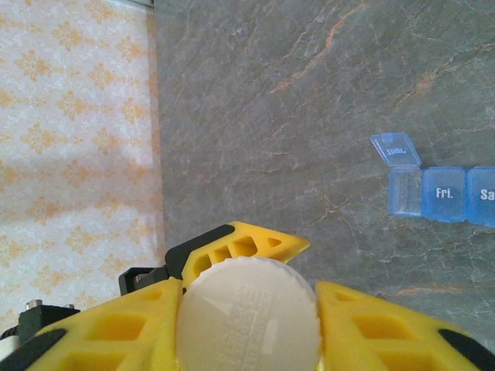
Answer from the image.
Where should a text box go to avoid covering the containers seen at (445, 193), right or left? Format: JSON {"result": "left"}
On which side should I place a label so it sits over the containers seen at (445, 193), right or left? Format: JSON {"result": "right"}
